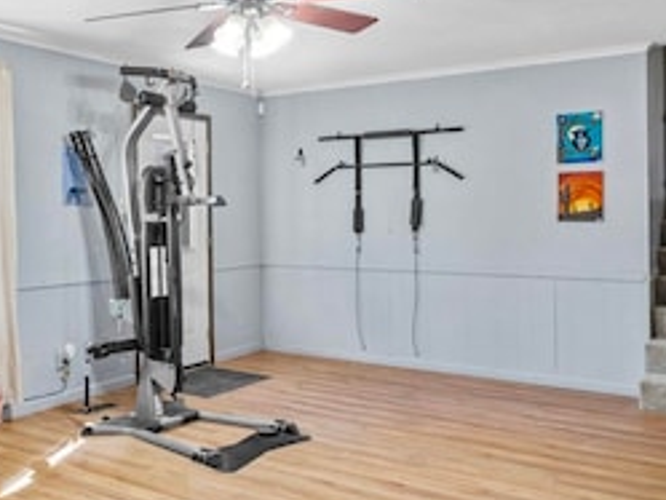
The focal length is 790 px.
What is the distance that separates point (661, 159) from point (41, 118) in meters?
5.03

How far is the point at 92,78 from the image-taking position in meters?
5.60

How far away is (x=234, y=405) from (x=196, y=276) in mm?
1641

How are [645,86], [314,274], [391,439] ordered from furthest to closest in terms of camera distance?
[314,274], [645,86], [391,439]

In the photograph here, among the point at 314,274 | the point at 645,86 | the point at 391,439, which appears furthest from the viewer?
the point at 314,274

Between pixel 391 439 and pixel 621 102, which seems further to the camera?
pixel 621 102

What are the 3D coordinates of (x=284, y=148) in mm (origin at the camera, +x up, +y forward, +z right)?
(1001, 7808, -508)

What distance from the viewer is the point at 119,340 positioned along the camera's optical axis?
5.34 metres

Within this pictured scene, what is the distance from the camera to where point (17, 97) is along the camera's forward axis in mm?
4939

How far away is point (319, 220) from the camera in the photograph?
767 centimetres

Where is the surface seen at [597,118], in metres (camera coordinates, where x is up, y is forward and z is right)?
(1.01, 6.60, 1.89)

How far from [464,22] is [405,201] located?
225 cm

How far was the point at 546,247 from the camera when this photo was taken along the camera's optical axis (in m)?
6.85

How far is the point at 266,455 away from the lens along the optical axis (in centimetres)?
459

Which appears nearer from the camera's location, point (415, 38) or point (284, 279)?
point (415, 38)

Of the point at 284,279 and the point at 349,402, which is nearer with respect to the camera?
the point at 349,402

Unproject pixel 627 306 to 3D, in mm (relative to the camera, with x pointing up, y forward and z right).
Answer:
(-394, 6592, 2057)

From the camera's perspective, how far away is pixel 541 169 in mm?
6808

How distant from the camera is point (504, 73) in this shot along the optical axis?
22.5ft

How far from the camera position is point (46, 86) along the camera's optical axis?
204 inches

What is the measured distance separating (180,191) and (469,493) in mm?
2315

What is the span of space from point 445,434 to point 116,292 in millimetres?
2317

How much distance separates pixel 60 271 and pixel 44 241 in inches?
10.5
